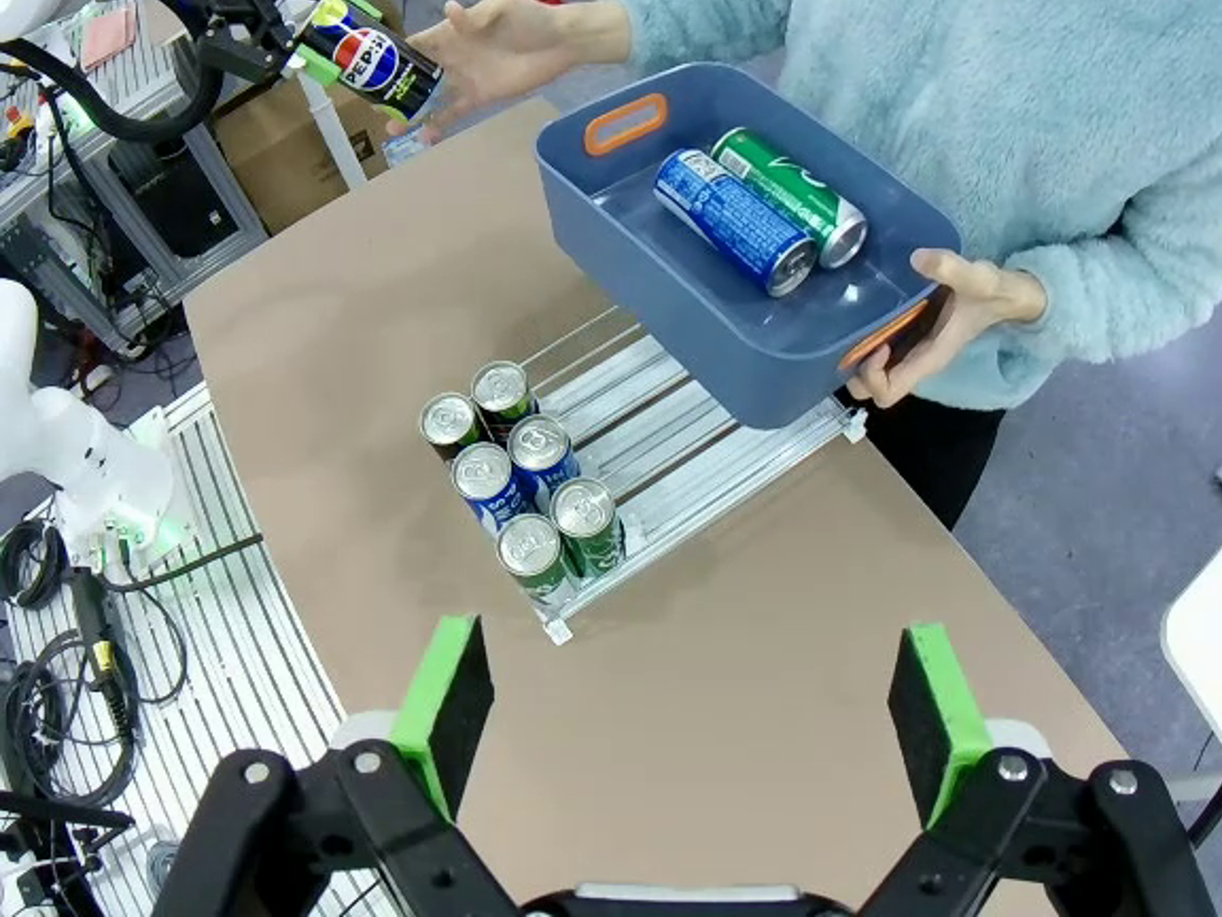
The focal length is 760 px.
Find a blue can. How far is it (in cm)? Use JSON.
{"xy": [775, 253], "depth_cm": 51.6}
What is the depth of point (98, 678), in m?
0.746
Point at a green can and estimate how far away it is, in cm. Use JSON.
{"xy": [779, 179], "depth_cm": 54.7}
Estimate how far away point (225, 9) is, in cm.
38.9
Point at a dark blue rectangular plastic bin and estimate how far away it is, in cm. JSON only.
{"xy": [766, 355], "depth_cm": 44.7}
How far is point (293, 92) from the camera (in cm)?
183.7
